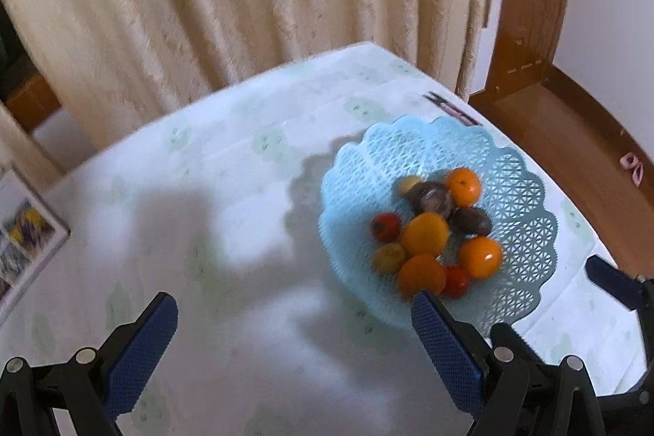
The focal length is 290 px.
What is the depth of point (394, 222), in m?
0.24
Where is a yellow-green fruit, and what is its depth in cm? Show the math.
Pixel: (391, 257)
Edges: (373, 264), (406, 253)
Apparent span = √((406 - 373)² + (264 - 253)²) = 35 px
True span ≈ 2.8 cm
Depth = focal length · true span / apparent span = 290 · 2.8 / 35 = 23.2 cm
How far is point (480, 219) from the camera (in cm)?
21.8
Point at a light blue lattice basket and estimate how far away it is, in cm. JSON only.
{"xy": [359, 186], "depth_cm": 27.0}
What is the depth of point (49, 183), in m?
0.56
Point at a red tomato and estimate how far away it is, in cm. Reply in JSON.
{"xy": [457, 279], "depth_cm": 20.4}
